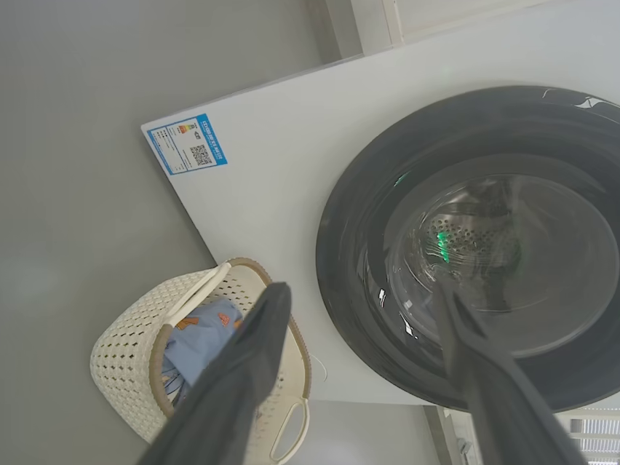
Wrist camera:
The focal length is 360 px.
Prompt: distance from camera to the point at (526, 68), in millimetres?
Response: 325 millimetres

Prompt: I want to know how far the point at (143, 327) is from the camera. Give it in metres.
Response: 0.440 metres

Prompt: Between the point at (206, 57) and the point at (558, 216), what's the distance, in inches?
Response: 24.9 inches

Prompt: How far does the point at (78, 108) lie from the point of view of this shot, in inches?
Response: 18.6 inches

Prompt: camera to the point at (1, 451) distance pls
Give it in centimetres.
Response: 36.9 centimetres

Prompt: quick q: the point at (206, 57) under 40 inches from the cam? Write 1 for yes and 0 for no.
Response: 1

